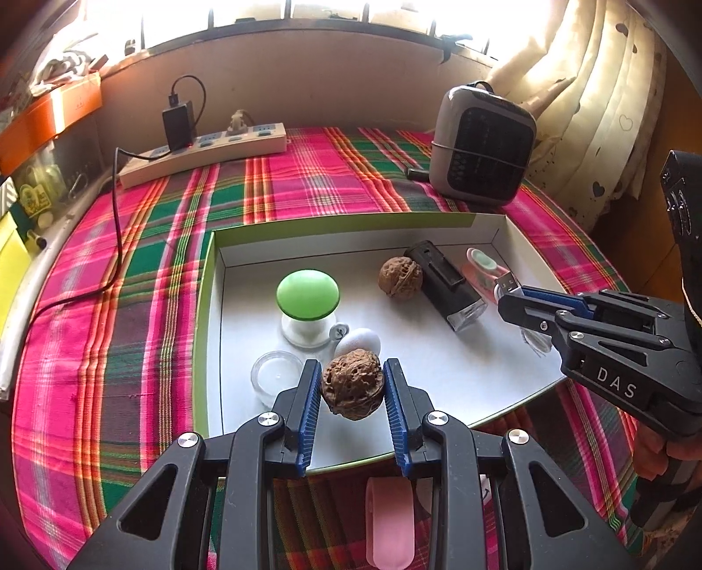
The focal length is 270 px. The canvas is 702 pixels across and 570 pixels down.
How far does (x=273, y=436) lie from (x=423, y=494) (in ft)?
0.257

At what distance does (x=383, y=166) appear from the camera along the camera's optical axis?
318 millimetres

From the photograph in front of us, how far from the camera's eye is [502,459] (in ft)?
0.203

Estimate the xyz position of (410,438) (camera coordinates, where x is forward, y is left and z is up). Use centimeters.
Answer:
(7.3, -1.8, -4.3)

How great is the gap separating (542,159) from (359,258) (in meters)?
0.696

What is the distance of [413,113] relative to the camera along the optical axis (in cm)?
44.7

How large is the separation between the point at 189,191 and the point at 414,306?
272 mm

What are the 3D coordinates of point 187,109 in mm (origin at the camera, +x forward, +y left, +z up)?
(244, 217, 251)

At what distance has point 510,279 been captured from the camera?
6.29 inches

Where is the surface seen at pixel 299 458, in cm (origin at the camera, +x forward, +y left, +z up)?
(6.8, 1.5, -4.7)

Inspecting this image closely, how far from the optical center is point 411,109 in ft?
1.445

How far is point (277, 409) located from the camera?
0.085 meters

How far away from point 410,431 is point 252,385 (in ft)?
0.267

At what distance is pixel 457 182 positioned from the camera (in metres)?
0.255

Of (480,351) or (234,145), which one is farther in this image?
(234,145)

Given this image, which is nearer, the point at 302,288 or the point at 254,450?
the point at 254,450

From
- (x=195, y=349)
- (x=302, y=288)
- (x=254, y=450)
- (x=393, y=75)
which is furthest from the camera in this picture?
(x=393, y=75)

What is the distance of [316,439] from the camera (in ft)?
0.398

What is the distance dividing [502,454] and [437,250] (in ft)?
0.485

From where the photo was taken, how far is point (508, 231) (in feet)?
0.680

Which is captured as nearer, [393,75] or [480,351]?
[480,351]

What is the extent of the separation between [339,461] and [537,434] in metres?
0.127

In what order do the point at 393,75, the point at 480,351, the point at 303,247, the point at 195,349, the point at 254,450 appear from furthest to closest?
the point at 393,75
the point at 303,247
the point at 480,351
the point at 195,349
the point at 254,450
